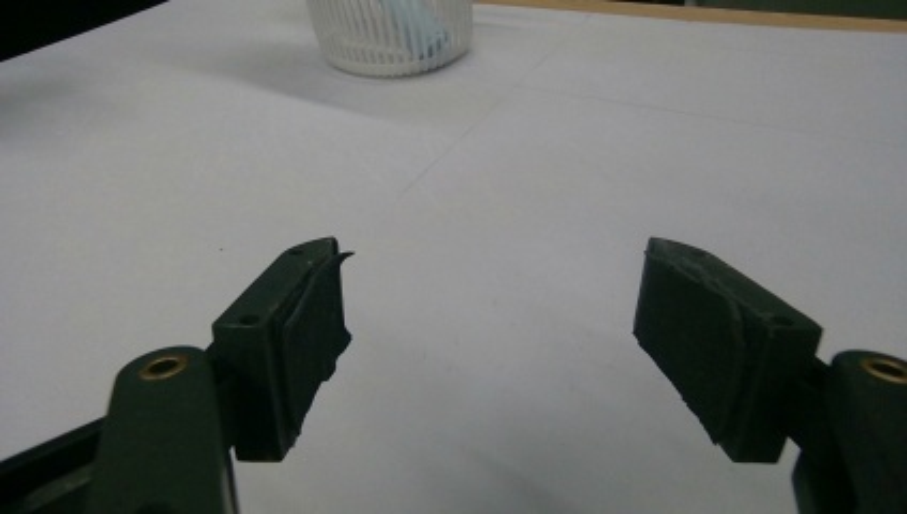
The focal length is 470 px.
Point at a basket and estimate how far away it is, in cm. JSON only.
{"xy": [390, 33], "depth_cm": 31.2}
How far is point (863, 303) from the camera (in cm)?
16.8
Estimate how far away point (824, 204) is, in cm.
20.6
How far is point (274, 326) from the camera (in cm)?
6.9
